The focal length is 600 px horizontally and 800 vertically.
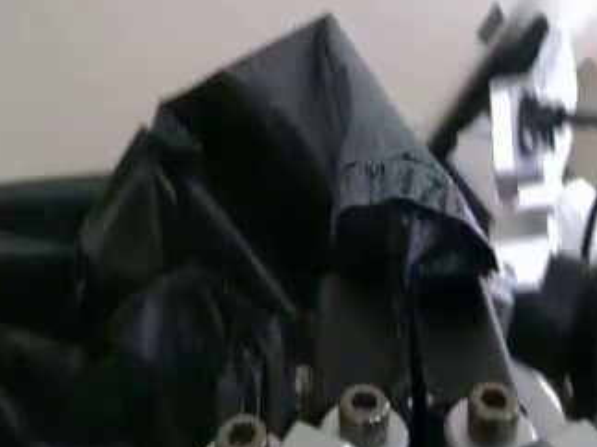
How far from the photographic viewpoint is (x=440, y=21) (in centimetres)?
152.7

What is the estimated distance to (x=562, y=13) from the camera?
241.5 cm

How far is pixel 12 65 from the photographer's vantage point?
0.68 meters

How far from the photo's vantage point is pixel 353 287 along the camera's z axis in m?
0.12

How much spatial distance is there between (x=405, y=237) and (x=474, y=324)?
2.0 cm

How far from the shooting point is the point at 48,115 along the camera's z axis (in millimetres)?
762

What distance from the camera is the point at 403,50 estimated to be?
1.45 m

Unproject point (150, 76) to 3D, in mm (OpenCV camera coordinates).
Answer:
(-204, -153, 859)

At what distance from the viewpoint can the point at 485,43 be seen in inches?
74.36

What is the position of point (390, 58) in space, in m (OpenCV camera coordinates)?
(0.225, -0.293, 1.427)

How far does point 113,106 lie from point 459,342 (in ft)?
2.60

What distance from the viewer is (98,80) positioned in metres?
0.79

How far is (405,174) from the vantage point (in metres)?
0.13

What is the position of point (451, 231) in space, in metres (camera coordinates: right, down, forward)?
(0.032, 0.001, 0.124)
